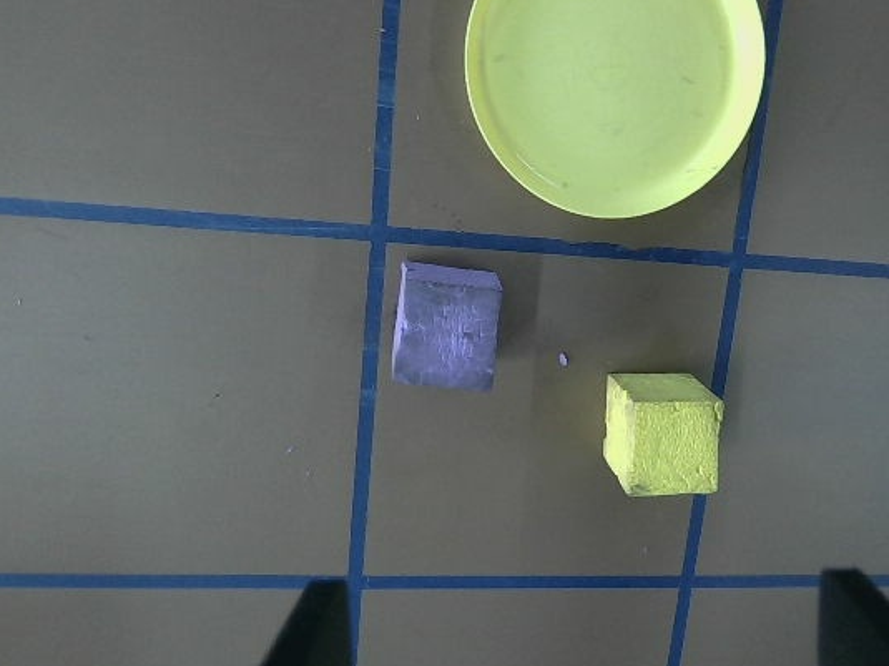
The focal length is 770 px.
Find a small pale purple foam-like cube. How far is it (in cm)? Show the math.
Position in the image: (444, 346)
Endpoints: (397, 322), (496, 331)
Span in the image = sqrt((496 - 397)**2 + (331 - 322)**2) = 99 px
True span ~ 5.7 cm
Distance = focal length * true span / span in the image = 770 * 5.7 / 99 = 44.3 cm
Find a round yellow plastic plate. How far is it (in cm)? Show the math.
Position in the image: (613, 40)
Endpoints: (466, 62), (763, 62)
Span in the image = 763 - 466 = 297 px
True span ~ 18.4 cm
Distance = focal length * true span / span in the image = 770 * 18.4 / 297 = 47.7 cm
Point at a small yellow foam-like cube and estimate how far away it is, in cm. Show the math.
Position in the image: (662, 417)
Endpoints: (663, 374), (663, 494)
Span in the image = 494 - 374 = 120 px
True span ~ 7.9 cm
Distance = focal length * true span / span in the image = 770 * 7.9 / 120 = 50.7 cm
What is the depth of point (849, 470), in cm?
56.8
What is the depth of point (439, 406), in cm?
50.8
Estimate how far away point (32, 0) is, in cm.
42.2
